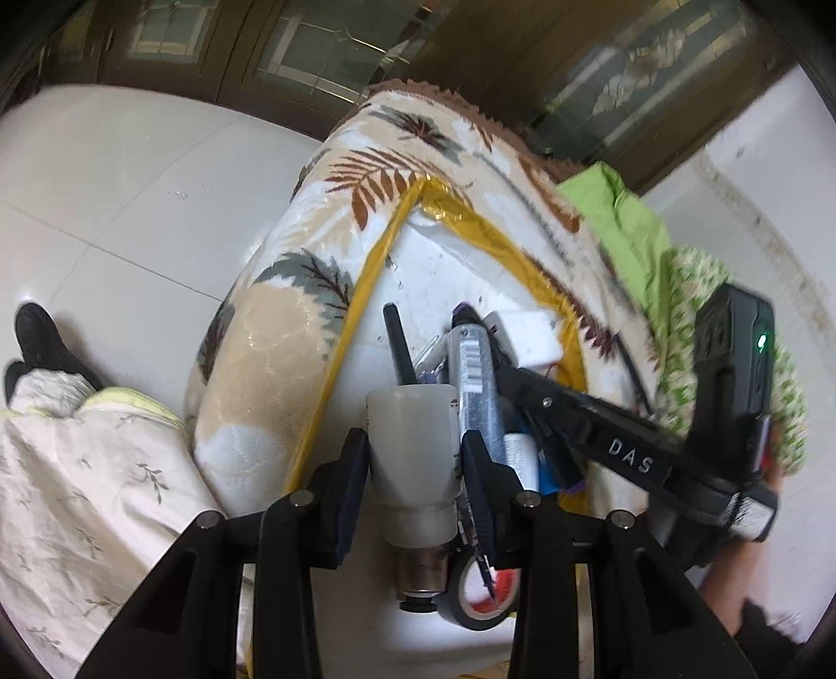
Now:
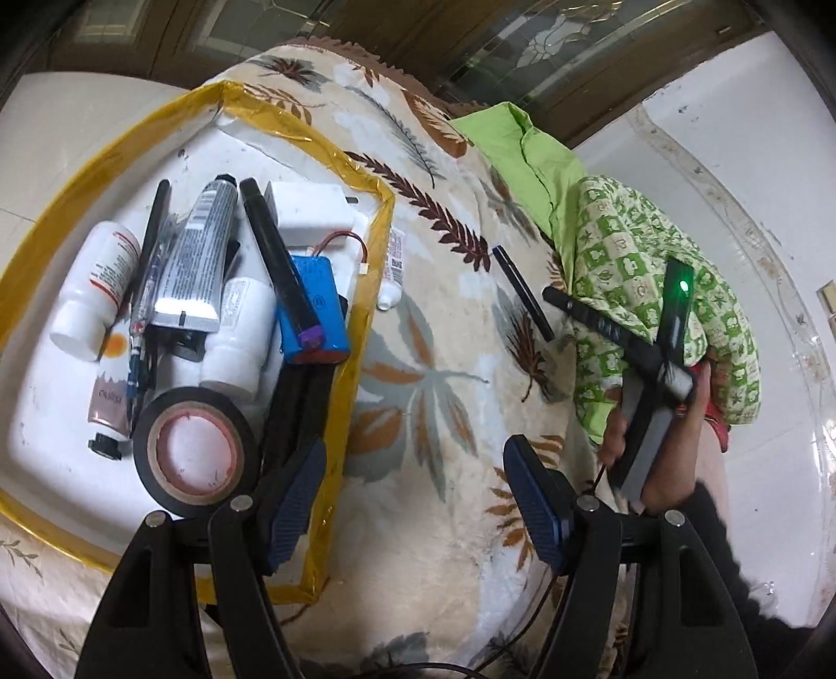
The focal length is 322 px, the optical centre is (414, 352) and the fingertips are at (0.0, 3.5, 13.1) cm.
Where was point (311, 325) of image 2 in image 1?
[578, 480]
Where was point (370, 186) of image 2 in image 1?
[555, 302]
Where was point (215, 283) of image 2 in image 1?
[501, 447]
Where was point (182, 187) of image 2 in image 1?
[405, 311]
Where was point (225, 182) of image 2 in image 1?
[480, 327]
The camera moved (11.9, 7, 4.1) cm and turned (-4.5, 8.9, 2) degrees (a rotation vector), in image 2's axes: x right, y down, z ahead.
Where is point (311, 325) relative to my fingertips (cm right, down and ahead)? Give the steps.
Same point in image 1: (578, 480)
Lens distortion: too large to triangulate
Depth by eye ≈ 14.9 cm
Right of the camera ≈ -5.0 cm
Down from the camera ≈ -1.3 cm
Offset = (right, down, depth) - fingertips = (-5.0, -1.3, 14.9) - (0.0, 3.5, 13.1) = (-5.0, -4.8, 1.8) cm
Between the fingers? no
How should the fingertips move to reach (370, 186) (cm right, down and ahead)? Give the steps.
Same point in image 1: (555, 302)
Lens distortion: too large to triangulate
Depth by eye ≈ 24.0 cm
Right of the camera ≈ -3.7 cm
Down from the camera ≈ -13.8 cm
Offset = (right, down, depth) - fingertips = (-3.7, -13.8, 24.0) - (0.0, 3.5, 13.1) = (-3.7, -17.3, 10.9) cm
Between the fingers? no
